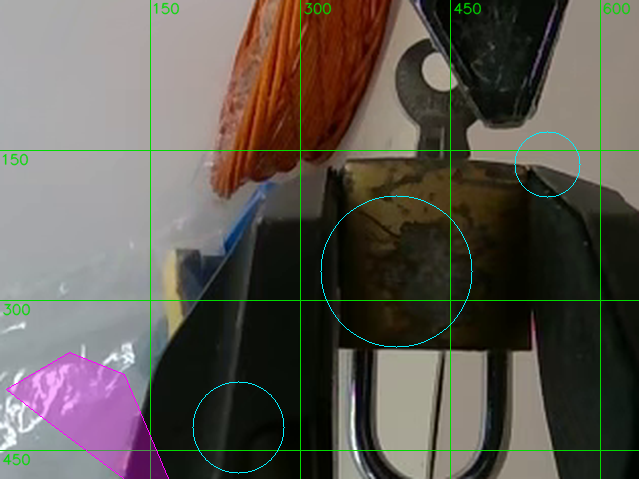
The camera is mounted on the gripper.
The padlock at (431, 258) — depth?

4.0 in

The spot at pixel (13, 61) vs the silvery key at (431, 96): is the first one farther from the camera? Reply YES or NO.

YES

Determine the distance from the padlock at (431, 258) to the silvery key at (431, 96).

0.9 in

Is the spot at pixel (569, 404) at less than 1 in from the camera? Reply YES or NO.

NO

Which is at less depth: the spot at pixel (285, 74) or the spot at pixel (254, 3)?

The spot at pixel (285, 74)

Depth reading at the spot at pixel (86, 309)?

21.5 in

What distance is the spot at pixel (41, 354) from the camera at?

20.8 in

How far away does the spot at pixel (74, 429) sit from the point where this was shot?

20.0 in

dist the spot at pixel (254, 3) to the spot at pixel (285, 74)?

11.4 in

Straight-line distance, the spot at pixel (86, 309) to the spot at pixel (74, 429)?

3.1 in

